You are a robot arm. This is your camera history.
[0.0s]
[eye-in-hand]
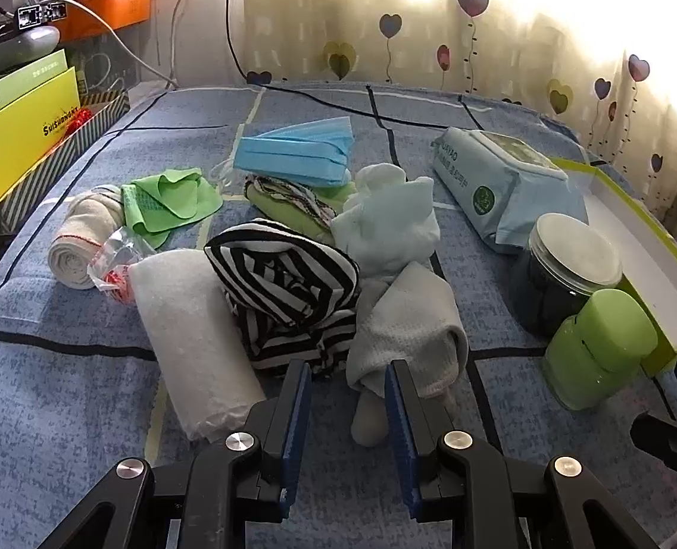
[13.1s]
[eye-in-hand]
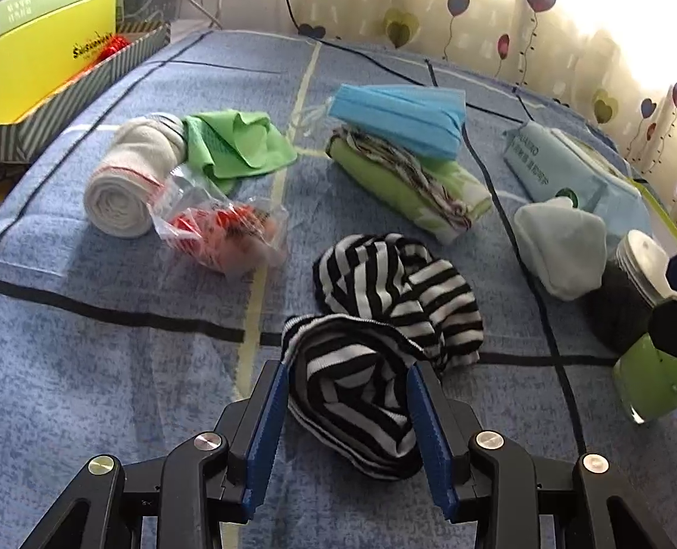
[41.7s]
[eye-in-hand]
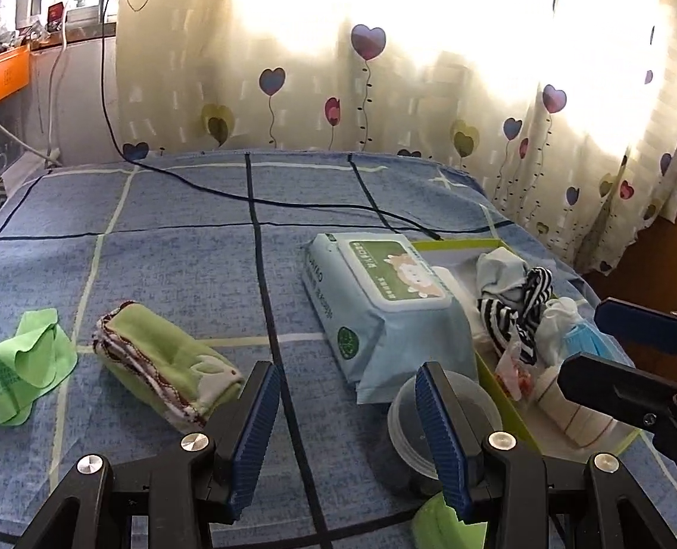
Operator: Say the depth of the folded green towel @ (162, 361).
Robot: 216 millimeters
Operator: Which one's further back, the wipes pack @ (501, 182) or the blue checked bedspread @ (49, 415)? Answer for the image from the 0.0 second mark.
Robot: the wipes pack
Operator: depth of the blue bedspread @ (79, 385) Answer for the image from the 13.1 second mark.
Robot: 121 millimeters
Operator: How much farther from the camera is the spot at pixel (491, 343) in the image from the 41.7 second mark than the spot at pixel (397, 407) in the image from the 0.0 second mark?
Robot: 210 millimeters
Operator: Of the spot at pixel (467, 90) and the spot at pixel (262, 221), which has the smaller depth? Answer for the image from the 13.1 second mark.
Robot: the spot at pixel (262, 221)
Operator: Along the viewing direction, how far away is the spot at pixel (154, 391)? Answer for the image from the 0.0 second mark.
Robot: 168 millimeters
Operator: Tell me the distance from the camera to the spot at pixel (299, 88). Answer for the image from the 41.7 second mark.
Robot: 526 millimeters
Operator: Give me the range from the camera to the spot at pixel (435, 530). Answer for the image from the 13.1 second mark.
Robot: 114 millimeters
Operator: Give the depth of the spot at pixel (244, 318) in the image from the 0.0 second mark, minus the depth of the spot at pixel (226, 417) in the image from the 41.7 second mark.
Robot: 96 millimeters
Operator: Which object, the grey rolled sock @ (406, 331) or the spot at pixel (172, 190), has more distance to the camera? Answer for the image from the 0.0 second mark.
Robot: the spot at pixel (172, 190)
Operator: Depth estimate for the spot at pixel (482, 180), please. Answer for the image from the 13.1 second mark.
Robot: 288 millimeters
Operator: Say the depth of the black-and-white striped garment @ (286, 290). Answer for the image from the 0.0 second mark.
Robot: 161 millimeters
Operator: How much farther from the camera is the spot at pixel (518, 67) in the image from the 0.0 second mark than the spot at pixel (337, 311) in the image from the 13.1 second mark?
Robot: 382 millimeters
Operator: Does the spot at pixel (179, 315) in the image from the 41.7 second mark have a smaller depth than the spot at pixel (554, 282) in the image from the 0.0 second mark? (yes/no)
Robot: no
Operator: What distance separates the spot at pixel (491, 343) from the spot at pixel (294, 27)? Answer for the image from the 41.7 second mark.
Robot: 511 millimeters
